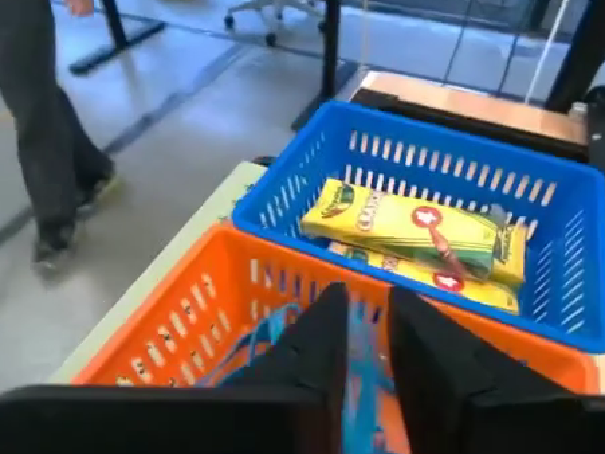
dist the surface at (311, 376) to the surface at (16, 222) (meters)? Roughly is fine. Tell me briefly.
The Euclidean distance from the surface at (311, 376) to the surface at (16, 222) measures 1.68 m.
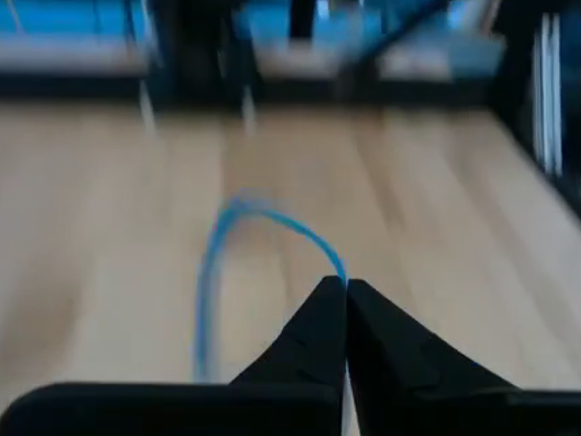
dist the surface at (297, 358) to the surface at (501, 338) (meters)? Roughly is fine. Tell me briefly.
The Euclidean distance from the surface at (297, 358) to the surface at (501, 338) measures 0.27 m.
